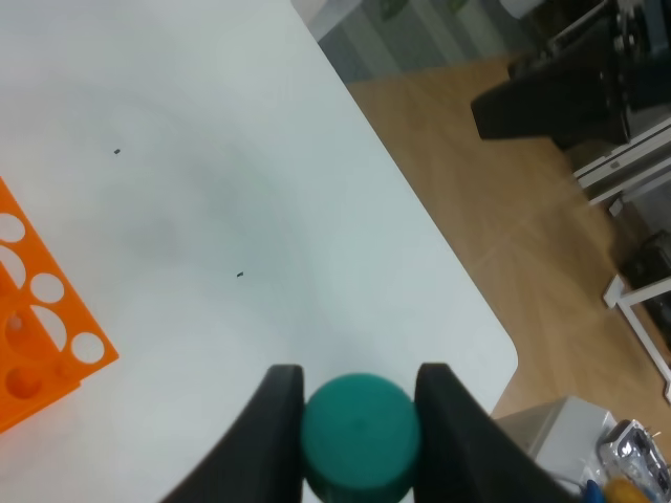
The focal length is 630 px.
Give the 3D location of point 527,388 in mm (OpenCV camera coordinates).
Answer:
(795, 566, 2727)

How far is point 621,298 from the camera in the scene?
4143 millimetres

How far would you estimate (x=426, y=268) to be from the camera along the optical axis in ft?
2.233

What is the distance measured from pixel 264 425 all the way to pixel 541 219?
3830mm

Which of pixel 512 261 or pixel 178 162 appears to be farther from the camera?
pixel 512 261

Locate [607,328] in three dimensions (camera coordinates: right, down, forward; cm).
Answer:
(151.9, 41.7, 366.2)

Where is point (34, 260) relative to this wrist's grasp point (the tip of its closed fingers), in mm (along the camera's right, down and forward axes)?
(-154, -28, 191)

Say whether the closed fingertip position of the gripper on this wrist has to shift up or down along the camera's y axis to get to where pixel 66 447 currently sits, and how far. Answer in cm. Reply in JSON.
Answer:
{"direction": "down", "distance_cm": 7.1}

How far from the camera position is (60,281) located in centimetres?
33.4

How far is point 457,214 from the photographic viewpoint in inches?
118.51

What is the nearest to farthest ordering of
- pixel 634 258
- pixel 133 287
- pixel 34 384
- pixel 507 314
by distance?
pixel 34 384 < pixel 133 287 < pixel 507 314 < pixel 634 258

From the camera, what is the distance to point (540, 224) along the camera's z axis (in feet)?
12.088

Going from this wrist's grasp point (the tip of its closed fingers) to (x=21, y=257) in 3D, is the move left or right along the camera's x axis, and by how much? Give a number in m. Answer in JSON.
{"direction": "left", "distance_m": 0.159}

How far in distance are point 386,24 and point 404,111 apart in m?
0.613

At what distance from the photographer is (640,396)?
354.1 centimetres

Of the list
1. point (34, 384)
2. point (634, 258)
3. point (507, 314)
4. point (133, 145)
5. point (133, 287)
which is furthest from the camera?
point (634, 258)

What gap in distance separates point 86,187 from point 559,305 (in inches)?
126.63

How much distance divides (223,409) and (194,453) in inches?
1.45

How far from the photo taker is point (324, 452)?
0.341ft

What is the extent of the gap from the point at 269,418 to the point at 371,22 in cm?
341.4

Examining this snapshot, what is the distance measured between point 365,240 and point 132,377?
296 mm

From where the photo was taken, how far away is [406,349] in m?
0.588

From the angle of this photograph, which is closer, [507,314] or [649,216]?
[507,314]

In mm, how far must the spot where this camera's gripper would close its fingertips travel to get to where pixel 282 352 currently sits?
360

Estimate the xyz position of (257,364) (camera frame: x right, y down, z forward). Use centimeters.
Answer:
(-6.0, 7.8, 45.6)

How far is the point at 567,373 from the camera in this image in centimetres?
305.2

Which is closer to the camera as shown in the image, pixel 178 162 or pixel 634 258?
pixel 178 162
